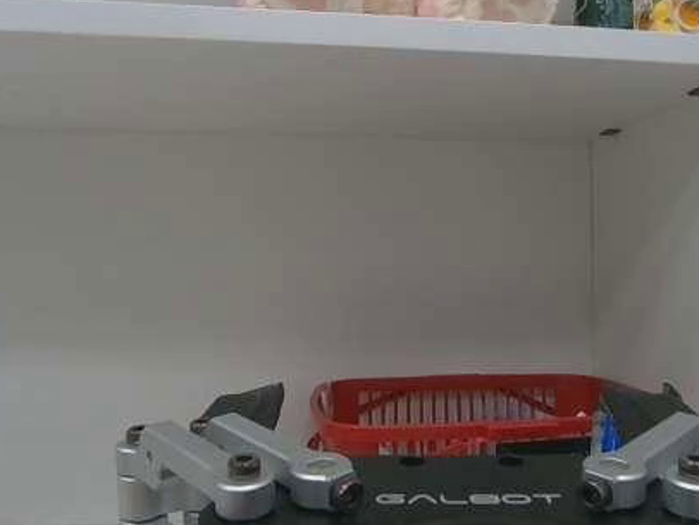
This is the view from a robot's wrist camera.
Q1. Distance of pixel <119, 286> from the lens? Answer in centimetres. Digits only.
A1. 57.5

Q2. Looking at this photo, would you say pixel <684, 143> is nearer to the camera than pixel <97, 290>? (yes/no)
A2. yes

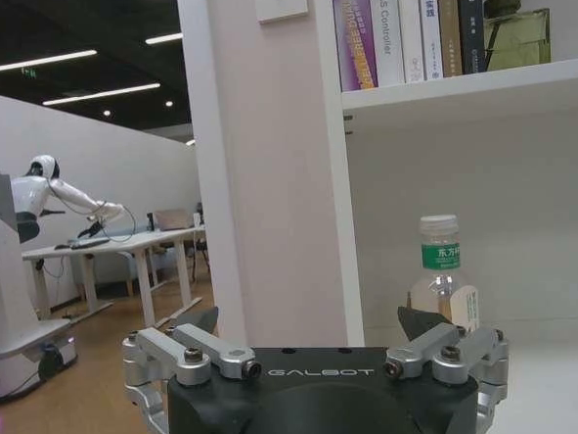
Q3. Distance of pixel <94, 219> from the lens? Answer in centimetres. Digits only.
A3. 285.2

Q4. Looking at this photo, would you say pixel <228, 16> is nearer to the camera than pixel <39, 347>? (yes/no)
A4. yes

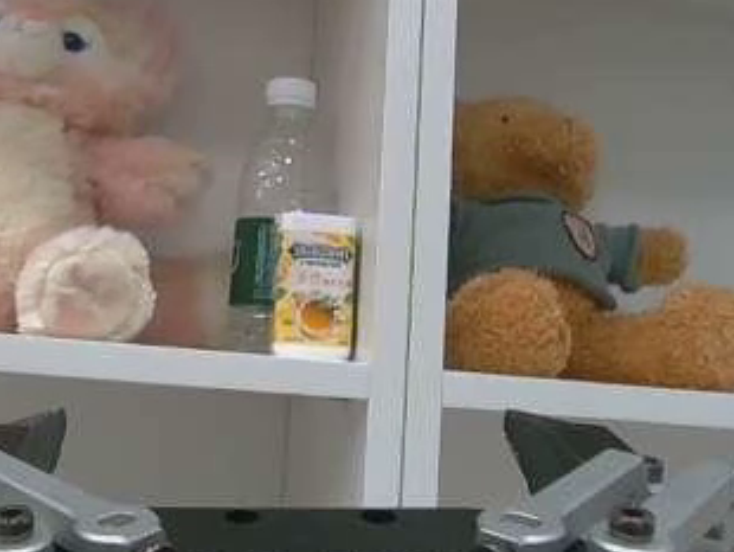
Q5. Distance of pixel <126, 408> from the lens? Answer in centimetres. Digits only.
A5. 66.7

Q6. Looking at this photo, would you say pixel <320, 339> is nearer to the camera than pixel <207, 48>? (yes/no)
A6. yes

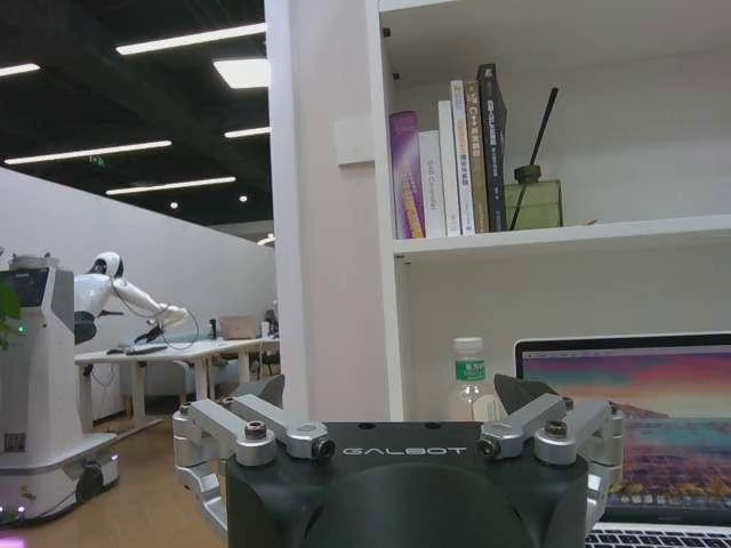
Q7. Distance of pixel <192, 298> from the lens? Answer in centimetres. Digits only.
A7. 544.8

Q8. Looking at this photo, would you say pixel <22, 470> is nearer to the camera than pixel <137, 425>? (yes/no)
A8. yes

